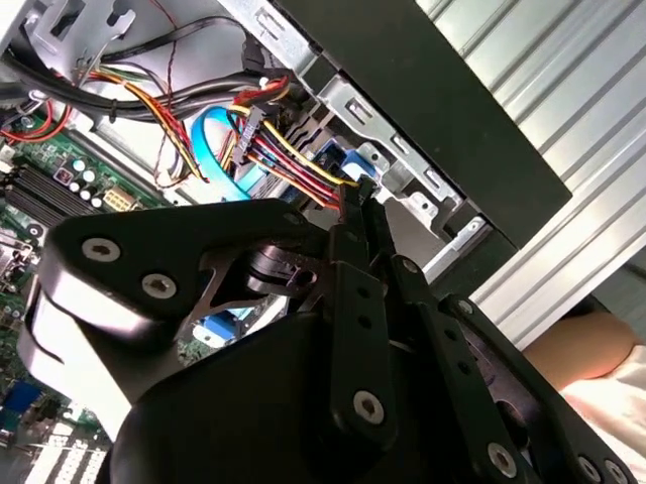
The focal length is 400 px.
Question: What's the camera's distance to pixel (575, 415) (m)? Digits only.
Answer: 0.092

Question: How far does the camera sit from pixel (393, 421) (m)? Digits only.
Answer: 0.065

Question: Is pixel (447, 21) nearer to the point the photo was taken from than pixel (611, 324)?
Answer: Yes.

